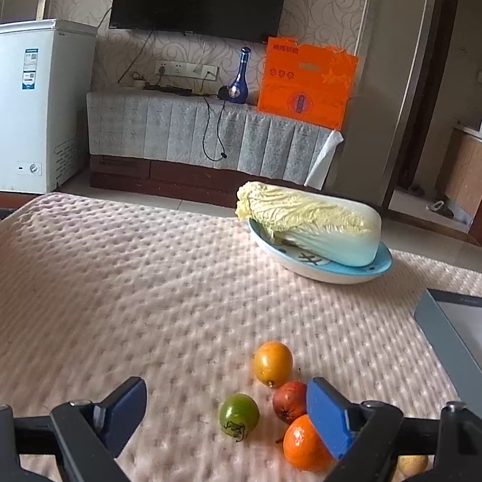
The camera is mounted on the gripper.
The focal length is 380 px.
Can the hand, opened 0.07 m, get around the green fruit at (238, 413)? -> Yes.
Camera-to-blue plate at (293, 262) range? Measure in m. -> The camera sees the blue plate at (293, 262) at a depth of 0.423 m.
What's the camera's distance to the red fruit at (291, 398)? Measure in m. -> In camera coordinates, the red fruit at (291, 398) has a depth of 0.257 m.
